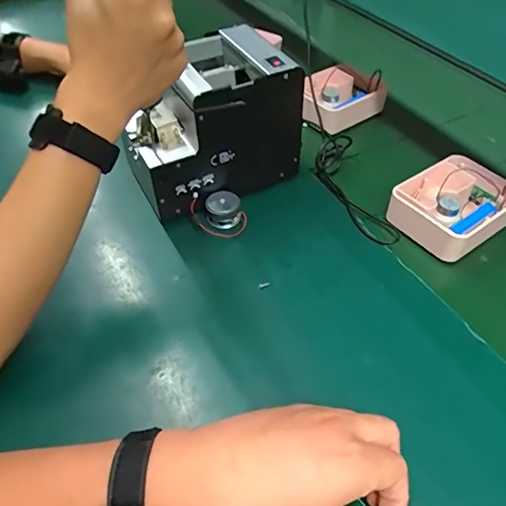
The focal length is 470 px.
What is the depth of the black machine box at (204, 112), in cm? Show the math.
Opposite edges: (123, 144), (304, 82)
True span ~ 22.1 cm
Apparent span = sqrt((304 - 123)**2 + (144 - 82)**2) = 191 px
Depth = focal length * true span / apparent span = 470 * 22.1 / 191 = 54.4 cm
